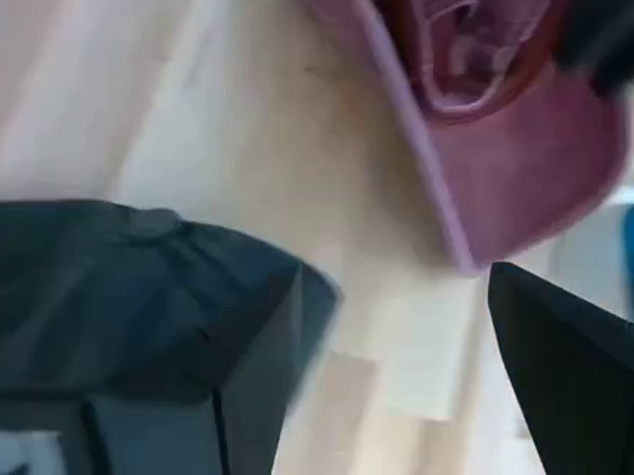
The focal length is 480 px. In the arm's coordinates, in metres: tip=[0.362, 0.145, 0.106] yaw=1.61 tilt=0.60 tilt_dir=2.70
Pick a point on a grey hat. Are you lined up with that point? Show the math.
Grey hat: at (55, 283)
Going straight down, the gripper lands at: (306, 291)
Offset right in the picture ≈ -0.089 m
Offset up in the picture ≈ 0.001 m
Picture right, in the arm's axes = (cos(yaw), sin(yaw)) = (cos(1.61), sin(1.61)) = (-0.039, 0.999)
Picture up, in the arm's axes = (-sin(yaw), cos(yaw)) = (-0.999, -0.039)
Move = offset right * picture right + offset up * picture up = -0.089 * (-0.039, 0.999) + 0.001 * (-0.999, -0.039) = (0.002, -0.089) m
Goal = tip + move = (0.362, 0.145) + (0.002, -0.089) = (0.364, 0.056) m
Length of the move = sqrt(0.002^2 + (-0.089)^2) = 0.089 m
Lined up (within 0.02 m)? 0.089 >= 0.02, so no
